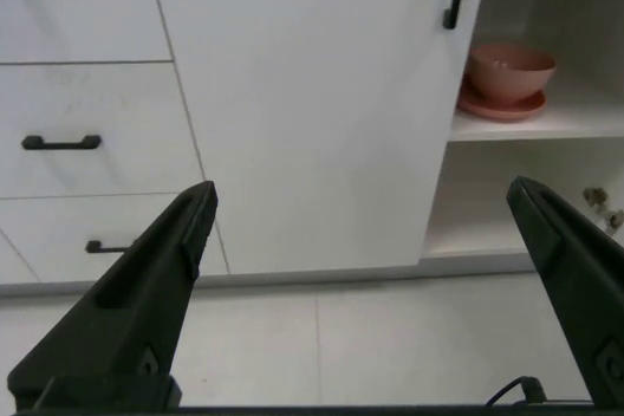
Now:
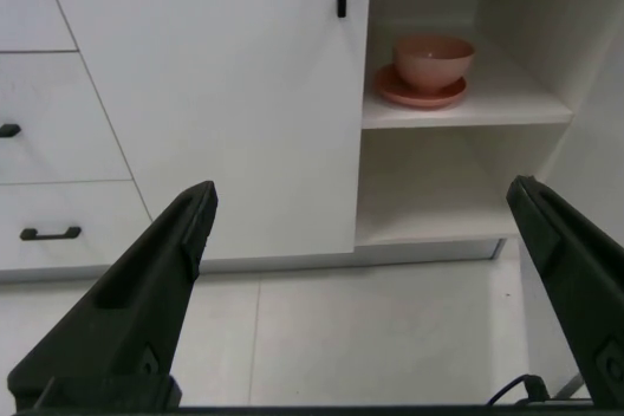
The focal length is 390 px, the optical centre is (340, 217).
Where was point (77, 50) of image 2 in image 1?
[172, 60]
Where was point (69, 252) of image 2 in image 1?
hidden
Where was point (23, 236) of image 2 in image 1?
[88, 249]
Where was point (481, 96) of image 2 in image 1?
[558, 108]
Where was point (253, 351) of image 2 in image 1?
[320, 366]
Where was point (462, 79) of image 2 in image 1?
[540, 92]
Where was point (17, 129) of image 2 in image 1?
[98, 140]
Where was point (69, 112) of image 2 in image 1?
[153, 123]
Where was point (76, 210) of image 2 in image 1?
[144, 223]
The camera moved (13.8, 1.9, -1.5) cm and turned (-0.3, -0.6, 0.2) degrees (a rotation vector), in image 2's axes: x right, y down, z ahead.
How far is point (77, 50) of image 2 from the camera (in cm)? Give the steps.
In image 1: (172, 60)
Lens distortion: small
Corrected for the turn = (172, 60) rotated by (0.3, 0.6, -0.2) degrees = (176, 59)
Parallax in x = 176 - 77 = 99 px
Pixels from centre = 176 - 340 = -164 px
Depth = (focal length × move right - pixels from centre × move ahead) / parallax = (390 × 13.8 - (-164) × (-1.5)) / 99 = (5382 - 246) / 99 = 5136 / 99 = 51.9 cm
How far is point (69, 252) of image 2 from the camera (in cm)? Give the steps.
In image 1: hidden, so can't triangulate
Depth ≈ 74.7 cm
